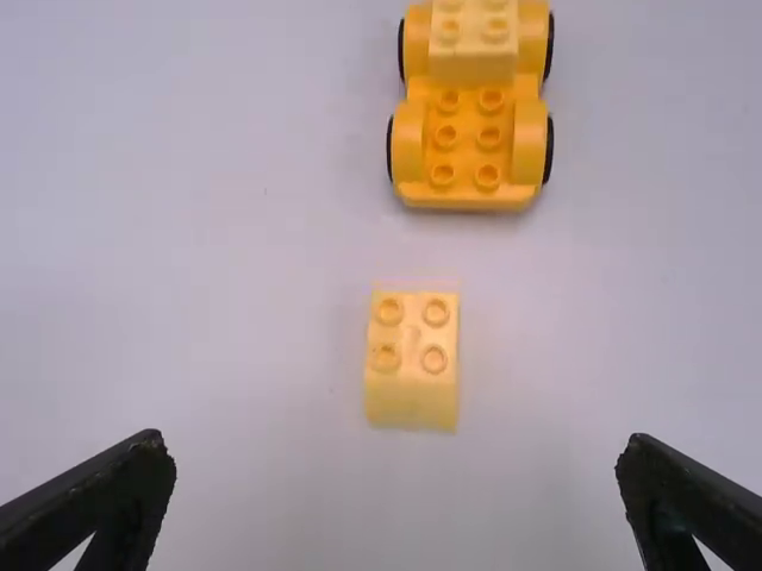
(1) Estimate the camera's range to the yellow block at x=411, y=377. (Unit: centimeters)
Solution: 15.5 centimetres
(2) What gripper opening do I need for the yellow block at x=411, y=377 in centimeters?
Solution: 3.1 centimetres
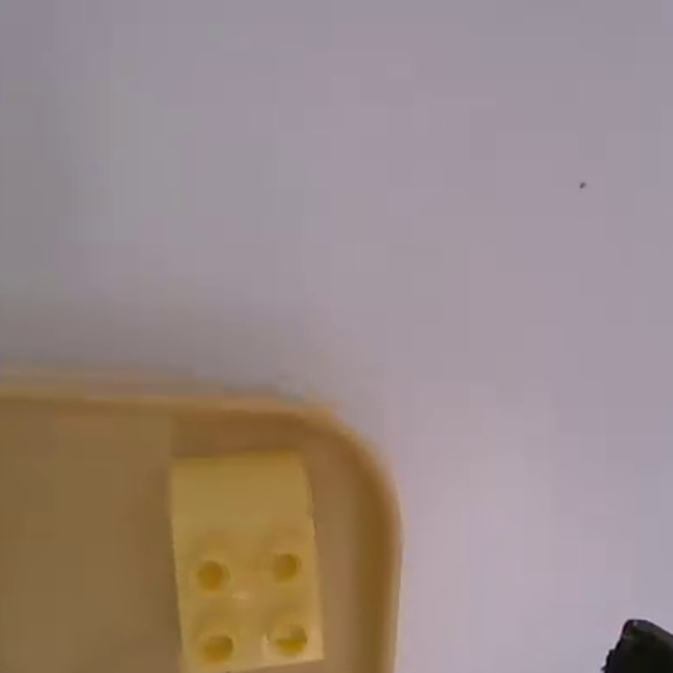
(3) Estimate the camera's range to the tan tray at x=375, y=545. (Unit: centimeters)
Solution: 17.2 centimetres
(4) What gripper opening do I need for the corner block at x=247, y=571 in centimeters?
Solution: 3.2 centimetres
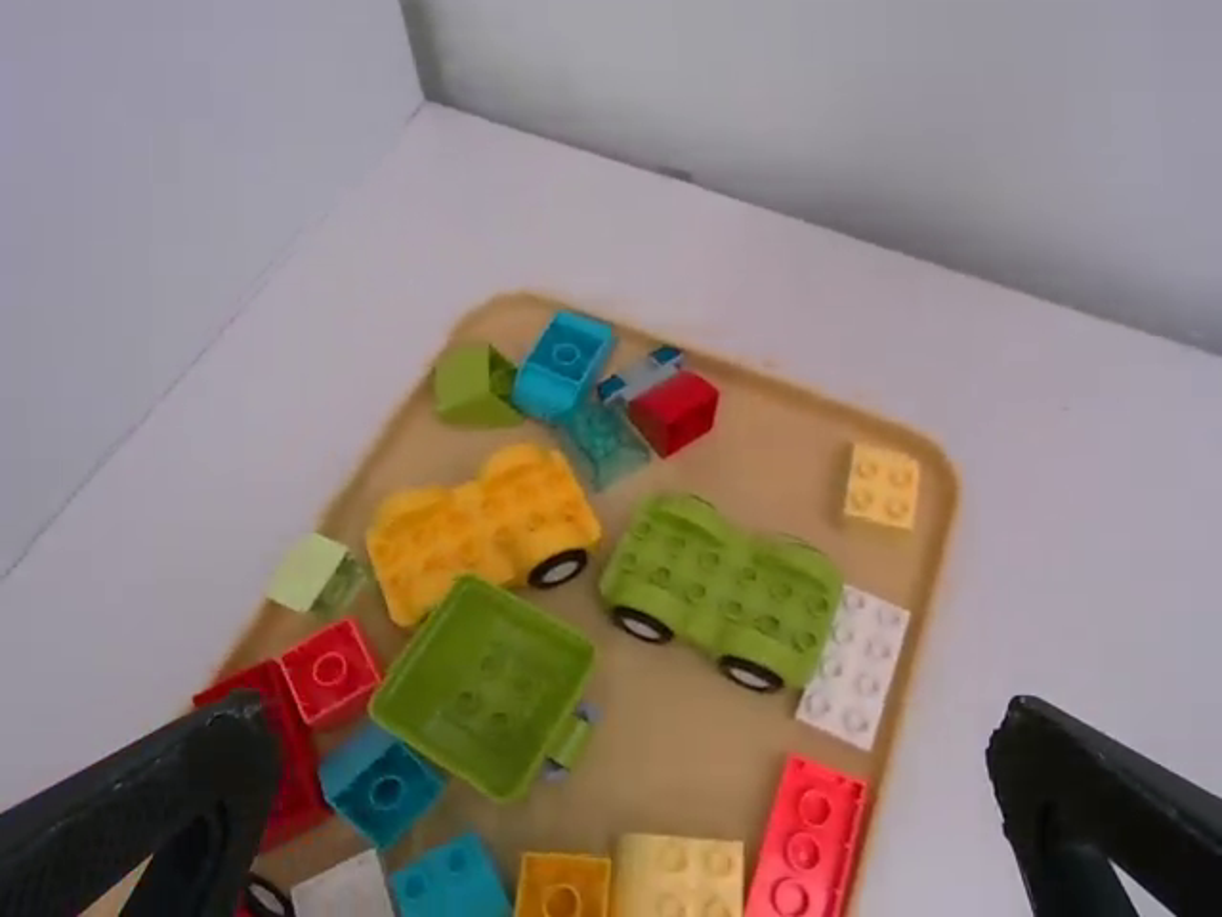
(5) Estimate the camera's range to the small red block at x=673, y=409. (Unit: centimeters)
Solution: 35.4 centimetres
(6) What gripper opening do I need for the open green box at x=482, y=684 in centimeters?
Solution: 7.9 centimetres
